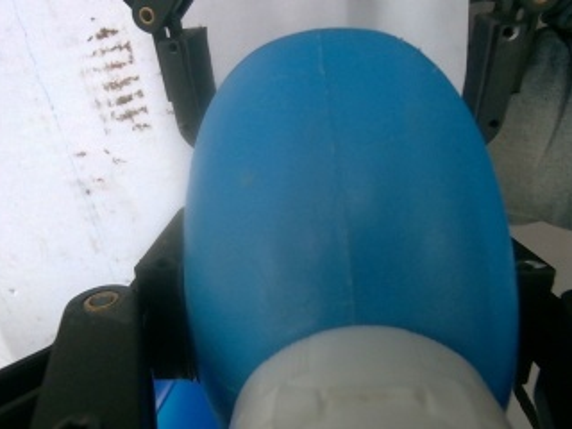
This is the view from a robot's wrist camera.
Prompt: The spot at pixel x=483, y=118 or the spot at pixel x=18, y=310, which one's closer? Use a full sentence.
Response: The spot at pixel x=18, y=310 and the spot at pixel x=483, y=118 differ in depth, and the closer of them is the spot at pixel x=483, y=118.

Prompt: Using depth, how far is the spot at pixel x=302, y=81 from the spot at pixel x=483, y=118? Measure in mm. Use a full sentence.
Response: The 3D distance between the spot at pixel x=302, y=81 and the spot at pixel x=483, y=118 comes to 62 mm.

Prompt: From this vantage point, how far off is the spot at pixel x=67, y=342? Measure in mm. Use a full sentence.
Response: Looking through the camera, the spot at pixel x=67, y=342 is about 63 mm away.

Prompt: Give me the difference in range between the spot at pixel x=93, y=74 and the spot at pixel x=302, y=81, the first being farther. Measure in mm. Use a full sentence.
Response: The difference in camera distance, the spot at pixel x=93, y=74 minus the spot at pixel x=302, y=81, is 207 mm.

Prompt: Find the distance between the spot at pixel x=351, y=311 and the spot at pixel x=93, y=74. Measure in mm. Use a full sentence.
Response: Taking depth into account, the spot at pixel x=351, y=311 and the spot at pixel x=93, y=74 are 289 mm apart.

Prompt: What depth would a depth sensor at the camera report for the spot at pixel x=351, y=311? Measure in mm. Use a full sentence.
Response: Seen from the camera, the spot at pixel x=351, y=311 lies at a depth of 63 mm.

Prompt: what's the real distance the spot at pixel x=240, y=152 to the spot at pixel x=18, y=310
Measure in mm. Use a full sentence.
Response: The spot at pixel x=240, y=152 and the spot at pixel x=18, y=310 sit about 418 mm from each other.

